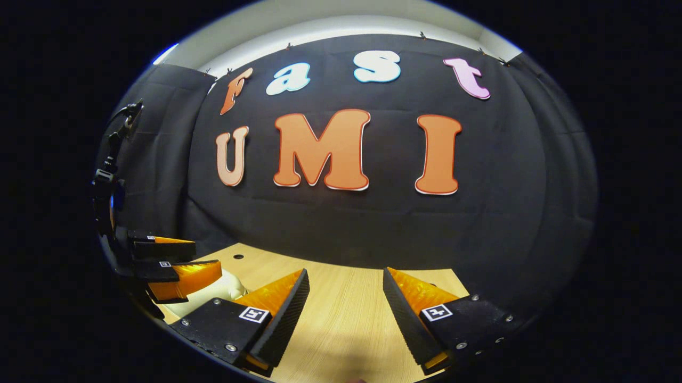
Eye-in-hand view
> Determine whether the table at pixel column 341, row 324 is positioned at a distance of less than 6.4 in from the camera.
no
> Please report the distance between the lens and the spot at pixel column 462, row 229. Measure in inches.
Roughly 19.7 in.
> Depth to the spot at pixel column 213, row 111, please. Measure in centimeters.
About 68.5 cm.
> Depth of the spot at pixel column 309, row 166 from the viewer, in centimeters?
56.5 cm, roughly.
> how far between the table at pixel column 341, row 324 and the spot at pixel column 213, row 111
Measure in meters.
Somewhere around 1.300 m.
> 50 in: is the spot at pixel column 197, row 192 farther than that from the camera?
no
